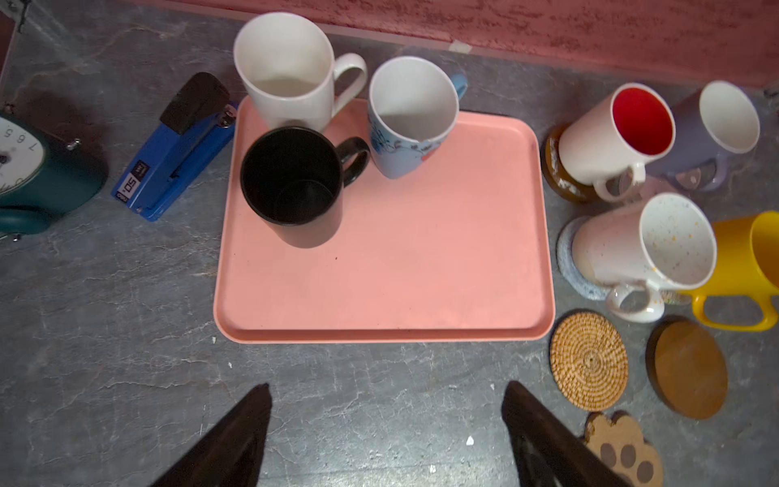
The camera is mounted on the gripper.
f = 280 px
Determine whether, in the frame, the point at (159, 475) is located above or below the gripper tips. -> below
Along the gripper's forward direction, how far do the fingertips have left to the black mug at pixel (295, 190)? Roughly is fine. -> 0.24 meters
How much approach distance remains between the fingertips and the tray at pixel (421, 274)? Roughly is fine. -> 0.21 meters
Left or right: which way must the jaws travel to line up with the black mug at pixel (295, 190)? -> left
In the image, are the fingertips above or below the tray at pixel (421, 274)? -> below
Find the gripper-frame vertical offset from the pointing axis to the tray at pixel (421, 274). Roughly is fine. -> 0.09 meters down
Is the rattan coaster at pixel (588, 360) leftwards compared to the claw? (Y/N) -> N
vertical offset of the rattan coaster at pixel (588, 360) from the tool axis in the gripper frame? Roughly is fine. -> 0.18 meters down
